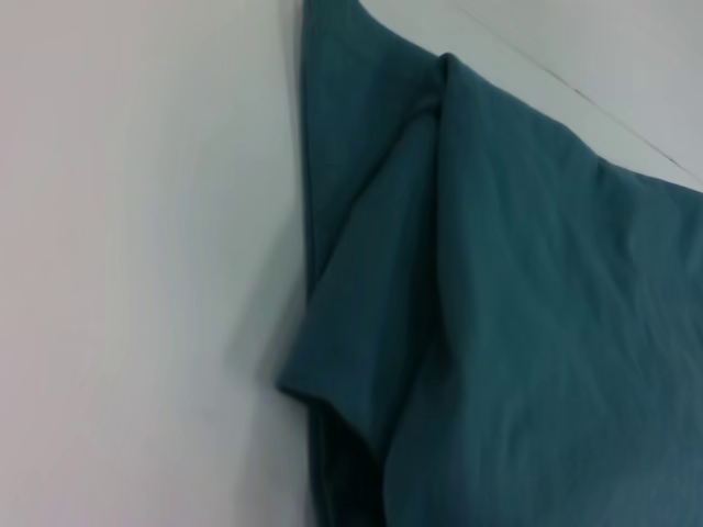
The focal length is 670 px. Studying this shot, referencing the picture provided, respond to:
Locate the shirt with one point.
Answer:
[527, 309]

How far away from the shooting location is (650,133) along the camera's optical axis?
466 millimetres

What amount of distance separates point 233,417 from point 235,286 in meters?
0.039

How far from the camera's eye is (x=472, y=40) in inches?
13.66

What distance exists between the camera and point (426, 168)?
24.6 centimetres

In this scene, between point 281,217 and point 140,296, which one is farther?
point 281,217

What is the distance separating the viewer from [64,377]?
161 mm

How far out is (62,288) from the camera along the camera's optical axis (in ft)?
0.548

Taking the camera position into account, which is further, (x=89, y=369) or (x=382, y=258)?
(x=382, y=258)

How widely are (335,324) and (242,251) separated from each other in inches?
1.44

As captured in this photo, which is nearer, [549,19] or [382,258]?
[382,258]

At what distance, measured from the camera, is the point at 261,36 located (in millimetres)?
245

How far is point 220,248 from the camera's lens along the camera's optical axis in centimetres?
20.2

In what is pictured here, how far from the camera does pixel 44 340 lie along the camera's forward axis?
6.31 inches

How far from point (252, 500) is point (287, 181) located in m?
0.104

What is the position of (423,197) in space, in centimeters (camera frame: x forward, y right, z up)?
(23.9, 2.8, 2.5)

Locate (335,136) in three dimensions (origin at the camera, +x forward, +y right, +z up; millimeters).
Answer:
(241, -3, 47)

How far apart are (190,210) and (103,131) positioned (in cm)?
3.2
